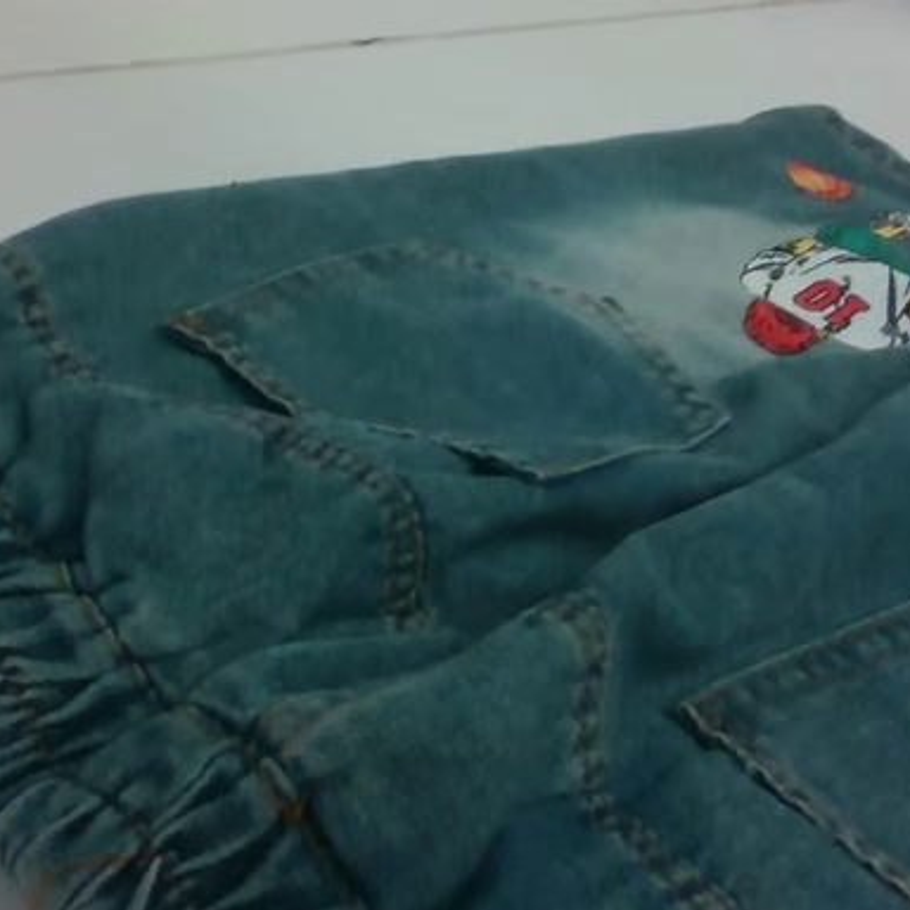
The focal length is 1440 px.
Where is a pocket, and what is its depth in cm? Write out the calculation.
Location: (420, 342)
Edges: (230, 296), (723, 421)
Size in the image = √((723 − 230)² + (421 − 296)²) = 509 px
True size ≈ 14.1 cm
Depth = focal length × true size / size in the image = 1440 × 14.1 / 509 = 39.9 cm
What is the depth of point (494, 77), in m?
0.588
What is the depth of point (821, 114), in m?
0.609
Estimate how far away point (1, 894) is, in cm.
25.8
